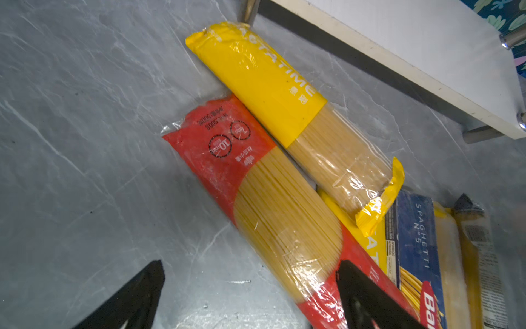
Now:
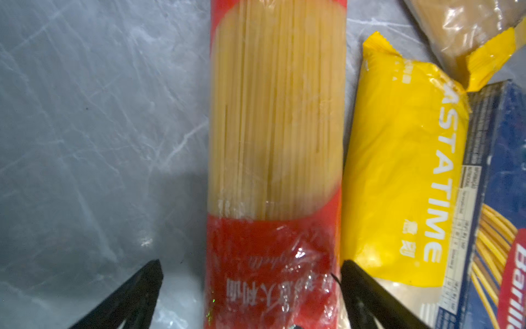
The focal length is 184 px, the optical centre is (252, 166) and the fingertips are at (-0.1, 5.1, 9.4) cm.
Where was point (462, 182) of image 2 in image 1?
[387, 251]
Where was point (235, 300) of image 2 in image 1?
out of view
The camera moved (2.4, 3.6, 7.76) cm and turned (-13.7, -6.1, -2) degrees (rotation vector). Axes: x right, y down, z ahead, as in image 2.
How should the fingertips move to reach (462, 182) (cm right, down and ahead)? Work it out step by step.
Same point in image 1: (387, 251)
Lens distortion: small
Without the rotation = (387, 251) rotated by (13.7, 6.1, 2) degrees = (404, 212)
Parallax in x = 404 - 462 = -58 px
Pixels from centre = 404 - 252 = 152 px
Depth = (focal length * move right - pixels from centre * move ahead) / parallax = (184 * 2.4 - 152 * 7.76) / (-58) = (441.6 - 1179.52) / (-58) = -737.92 / (-58) = 12.7 cm
Right of the camera = (x - centre x) * depth / focal length = (462 - 252) * 12.7 / 184 = 14.5 cm
Down from the camera = (y - centre y) * depth / focal length = (182 - 166) * 12.7 / 184 = 1.1 cm
Offset = (right, down, depth) - fingertips = (14.5, 1.1, 12.7) - (-0.1, 5.1, 9.4) = (14.6, -4.0, 3.3) cm
Between the fingers? no
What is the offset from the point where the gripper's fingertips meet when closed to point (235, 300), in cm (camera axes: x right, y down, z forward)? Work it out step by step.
Same point in image 1: out of view, so can't triangulate
Depth ≈ 8.9 cm
Right of the camera ≈ -0.8 cm
Down from the camera ≈ 6.1 cm
Offset = (right, down, depth) - fingertips = (-0.8, 6.1, 8.9) - (-0.1, 5.1, 9.4) = (-0.7, 1.0, -0.5) cm
Between the fingers? yes
